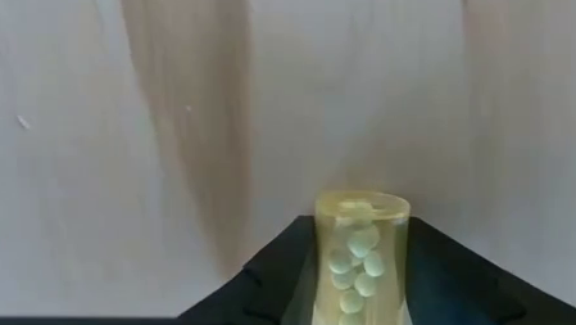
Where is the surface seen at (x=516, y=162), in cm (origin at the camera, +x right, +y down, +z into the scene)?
(6.8, 0.0, 11.7)

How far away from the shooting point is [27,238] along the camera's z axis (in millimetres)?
111

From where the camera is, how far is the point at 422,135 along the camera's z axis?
113 millimetres

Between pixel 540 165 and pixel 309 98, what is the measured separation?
0.073 meters

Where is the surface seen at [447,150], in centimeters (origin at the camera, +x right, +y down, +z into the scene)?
(4.5, -0.3, 11.5)

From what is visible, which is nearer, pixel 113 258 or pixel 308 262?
pixel 308 262

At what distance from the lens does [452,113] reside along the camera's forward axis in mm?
113

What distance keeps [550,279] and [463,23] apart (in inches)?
3.37

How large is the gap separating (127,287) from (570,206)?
13.2cm

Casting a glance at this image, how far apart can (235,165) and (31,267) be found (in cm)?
5.8

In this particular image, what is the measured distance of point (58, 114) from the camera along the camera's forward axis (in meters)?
0.105

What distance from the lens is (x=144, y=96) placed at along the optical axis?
4.18 inches

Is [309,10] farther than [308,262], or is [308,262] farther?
[309,10]

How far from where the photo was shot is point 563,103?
11.5 cm

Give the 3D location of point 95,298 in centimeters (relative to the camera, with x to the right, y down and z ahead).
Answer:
(-5.1, 3.6, 11.5)

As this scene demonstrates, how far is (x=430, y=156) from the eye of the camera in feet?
0.376

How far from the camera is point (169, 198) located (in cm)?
11.1

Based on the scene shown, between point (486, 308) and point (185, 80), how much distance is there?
0.084 meters

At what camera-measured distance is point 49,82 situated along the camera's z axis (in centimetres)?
10.4

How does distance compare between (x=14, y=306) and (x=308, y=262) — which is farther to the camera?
(x=14, y=306)

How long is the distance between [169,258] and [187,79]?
0.048m
